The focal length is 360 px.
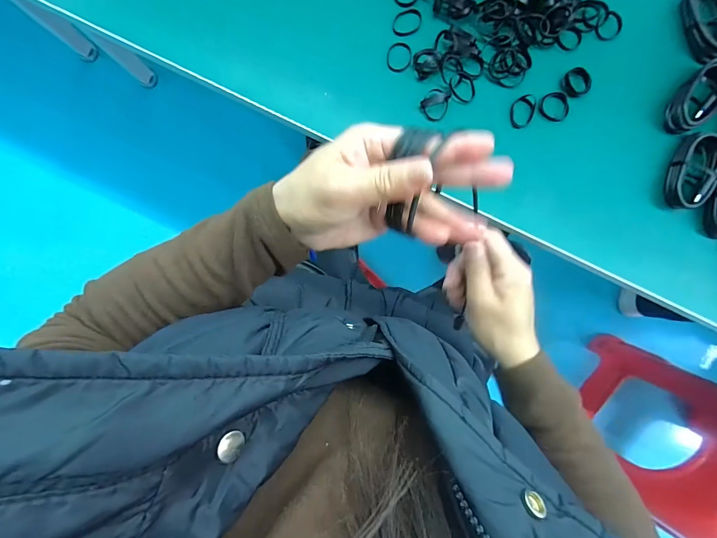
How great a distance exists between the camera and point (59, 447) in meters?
0.081

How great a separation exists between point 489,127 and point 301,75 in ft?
0.627

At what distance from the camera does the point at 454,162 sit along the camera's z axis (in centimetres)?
21.4

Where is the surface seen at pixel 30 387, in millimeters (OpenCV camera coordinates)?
(-77, 28, 84)

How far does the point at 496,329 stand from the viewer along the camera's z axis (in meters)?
0.297

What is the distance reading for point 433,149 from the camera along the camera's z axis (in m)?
0.211

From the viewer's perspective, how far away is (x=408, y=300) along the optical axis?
1.474 feet

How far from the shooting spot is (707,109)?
33.8 cm

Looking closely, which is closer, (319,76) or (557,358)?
(319,76)

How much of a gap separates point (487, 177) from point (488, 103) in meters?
0.178

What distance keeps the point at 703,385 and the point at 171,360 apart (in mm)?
1093

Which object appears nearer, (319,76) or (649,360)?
(319,76)

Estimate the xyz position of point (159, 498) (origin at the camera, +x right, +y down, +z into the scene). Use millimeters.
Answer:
(-57, 65, 102)

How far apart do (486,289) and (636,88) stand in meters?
0.262

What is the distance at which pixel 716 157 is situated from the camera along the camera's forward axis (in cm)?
33.4

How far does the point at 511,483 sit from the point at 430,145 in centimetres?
17.6

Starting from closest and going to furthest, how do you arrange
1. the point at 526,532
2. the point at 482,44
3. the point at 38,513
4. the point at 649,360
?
the point at 38,513
the point at 526,532
the point at 482,44
the point at 649,360

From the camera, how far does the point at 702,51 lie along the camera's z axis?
1.122 ft

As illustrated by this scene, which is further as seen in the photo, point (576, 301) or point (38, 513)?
point (576, 301)

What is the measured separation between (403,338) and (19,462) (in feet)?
0.590

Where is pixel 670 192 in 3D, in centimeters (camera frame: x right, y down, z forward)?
(30.0, -7.3, 34.3)

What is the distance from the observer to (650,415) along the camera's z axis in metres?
1.032

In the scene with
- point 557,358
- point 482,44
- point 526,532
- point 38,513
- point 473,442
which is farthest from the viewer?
point 557,358
